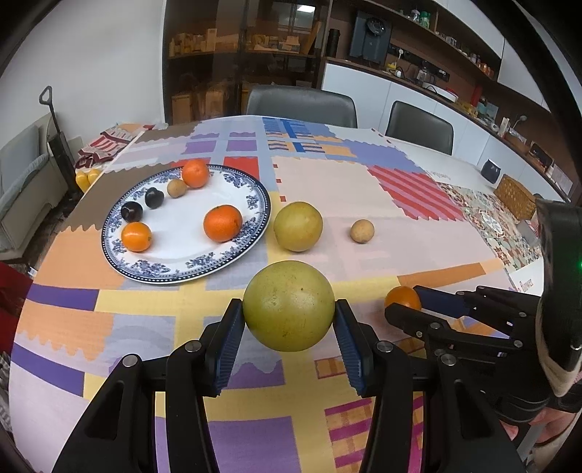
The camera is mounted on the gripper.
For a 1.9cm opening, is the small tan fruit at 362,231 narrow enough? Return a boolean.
False
